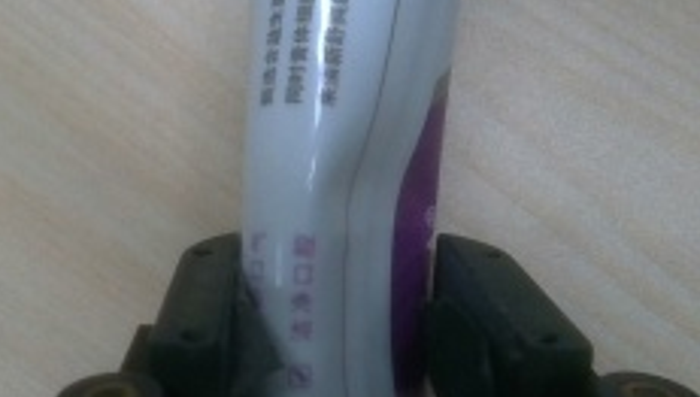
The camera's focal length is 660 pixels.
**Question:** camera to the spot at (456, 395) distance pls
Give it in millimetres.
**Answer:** 83

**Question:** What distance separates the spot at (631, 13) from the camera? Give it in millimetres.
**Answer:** 120

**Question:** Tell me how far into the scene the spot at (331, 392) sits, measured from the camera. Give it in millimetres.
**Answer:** 80

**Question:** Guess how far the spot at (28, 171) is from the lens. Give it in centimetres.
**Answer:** 11.8

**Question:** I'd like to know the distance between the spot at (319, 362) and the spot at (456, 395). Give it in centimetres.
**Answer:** 1.8

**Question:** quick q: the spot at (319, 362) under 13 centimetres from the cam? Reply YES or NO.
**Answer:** YES

